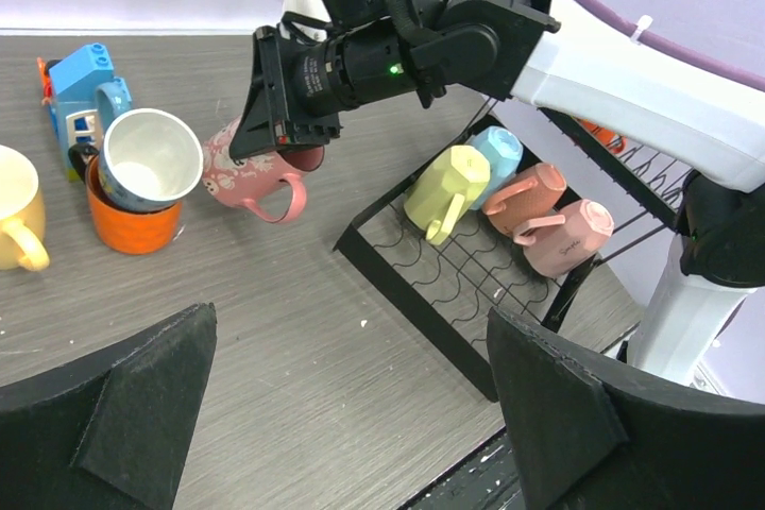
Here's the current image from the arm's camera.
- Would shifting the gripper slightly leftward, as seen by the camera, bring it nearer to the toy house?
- Yes
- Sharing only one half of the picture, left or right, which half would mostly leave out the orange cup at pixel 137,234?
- Right
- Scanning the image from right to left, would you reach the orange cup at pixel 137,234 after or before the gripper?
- After
